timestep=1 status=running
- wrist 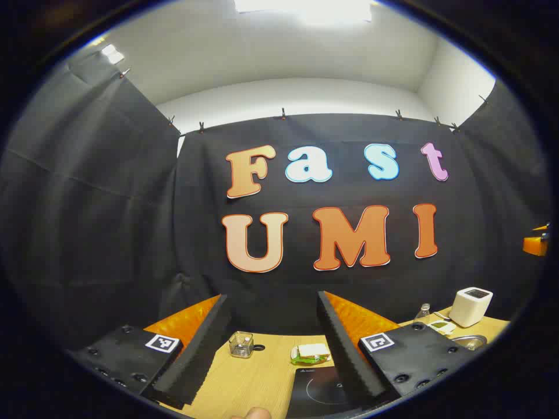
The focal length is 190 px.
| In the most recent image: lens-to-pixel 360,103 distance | 1.620 metres. |
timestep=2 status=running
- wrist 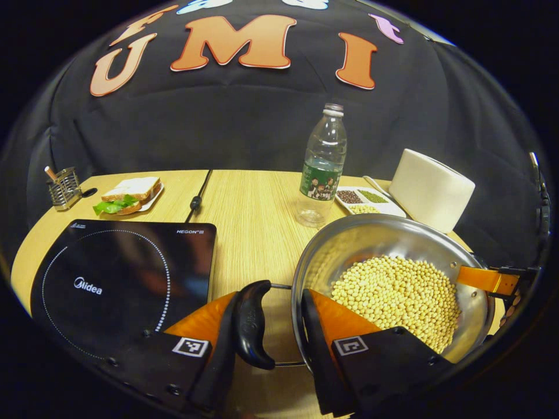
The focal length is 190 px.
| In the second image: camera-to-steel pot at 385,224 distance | 0.228 metres. |
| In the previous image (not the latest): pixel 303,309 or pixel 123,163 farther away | Pixel 303,309. |
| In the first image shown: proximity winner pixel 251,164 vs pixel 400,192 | Pixel 400,192. |
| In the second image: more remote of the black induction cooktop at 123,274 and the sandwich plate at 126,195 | The sandwich plate. |
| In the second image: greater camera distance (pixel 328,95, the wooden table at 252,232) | Pixel 328,95. |
